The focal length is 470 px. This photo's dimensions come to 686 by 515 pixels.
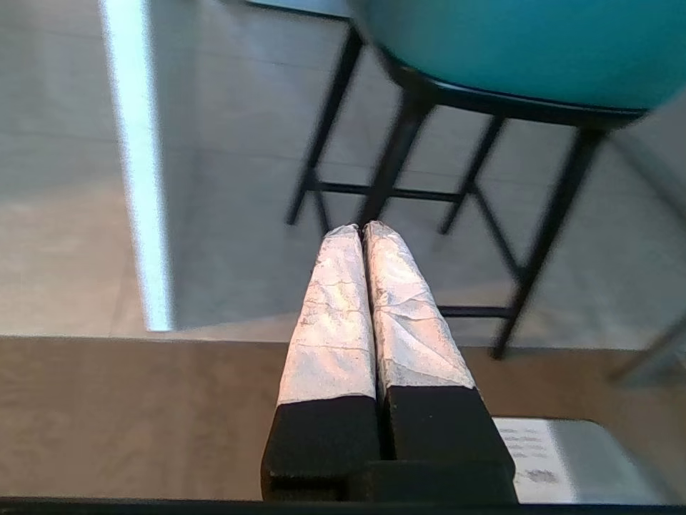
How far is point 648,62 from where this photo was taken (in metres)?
0.510

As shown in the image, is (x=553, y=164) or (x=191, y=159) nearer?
(x=191, y=159)

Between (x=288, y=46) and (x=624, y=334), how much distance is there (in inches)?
60.58

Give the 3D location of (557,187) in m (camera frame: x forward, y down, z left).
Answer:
(0.734, -0.108, -0.327)

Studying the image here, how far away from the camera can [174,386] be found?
78.1 cm

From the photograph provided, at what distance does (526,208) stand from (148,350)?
111.4cm

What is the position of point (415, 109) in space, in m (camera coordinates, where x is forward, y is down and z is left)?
(0.583, -0.182, -0.089)

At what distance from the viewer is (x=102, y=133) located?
1216mm

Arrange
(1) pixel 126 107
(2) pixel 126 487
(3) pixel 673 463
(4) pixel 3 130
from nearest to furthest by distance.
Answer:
1. (1) pixel 126 107
2. (2) pixel 126 487
3. (3) pixel 673 463
4. (4) pixel 3 130

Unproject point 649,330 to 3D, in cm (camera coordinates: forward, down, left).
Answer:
(114.9, 17.5, -73.5)

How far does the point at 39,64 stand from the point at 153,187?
45.26 inches

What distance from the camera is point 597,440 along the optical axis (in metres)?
0.629

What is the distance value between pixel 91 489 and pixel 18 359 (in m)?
0.260

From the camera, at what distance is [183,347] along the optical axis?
0.835 meters

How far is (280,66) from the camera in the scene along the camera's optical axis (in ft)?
5.656

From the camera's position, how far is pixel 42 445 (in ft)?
2.196

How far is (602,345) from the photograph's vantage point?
1.082 meters

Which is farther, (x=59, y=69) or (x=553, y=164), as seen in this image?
(x=553, y=164)

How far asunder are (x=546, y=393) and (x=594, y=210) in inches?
29.56

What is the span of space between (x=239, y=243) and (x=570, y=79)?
0.736 m

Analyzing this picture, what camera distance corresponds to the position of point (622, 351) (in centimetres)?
108.1

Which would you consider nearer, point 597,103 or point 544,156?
point 597,103

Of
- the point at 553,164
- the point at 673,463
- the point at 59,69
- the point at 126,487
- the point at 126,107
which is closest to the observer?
the point at 126,107
